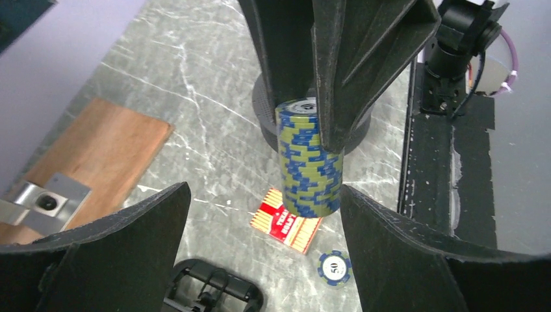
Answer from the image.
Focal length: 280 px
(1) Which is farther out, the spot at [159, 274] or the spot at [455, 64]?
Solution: the spot at [455, 64]
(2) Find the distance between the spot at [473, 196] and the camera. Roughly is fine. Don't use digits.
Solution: three hundred ninety-nine millimetres
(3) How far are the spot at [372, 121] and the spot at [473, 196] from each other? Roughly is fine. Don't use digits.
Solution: one hundred eighty-eight millimetres
